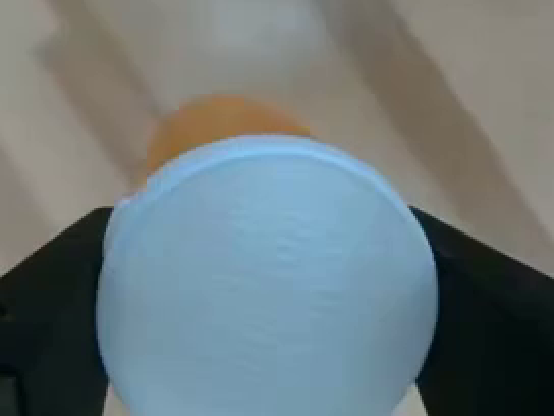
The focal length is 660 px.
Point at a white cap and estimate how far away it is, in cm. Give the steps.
Location: (269, 302)
Edges: (110, 216), (415, 381)
Apparent size = √((415 − 110)² + (381 − 216)²) = 347 px
Physical size ≈ 4.6 cm
Distance = focal length × physical size / apparent size = 660 × 4.6 / 347 = 8.7 cm
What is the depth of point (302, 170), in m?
0.081
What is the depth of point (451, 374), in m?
0.088
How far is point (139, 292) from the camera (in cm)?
8.3
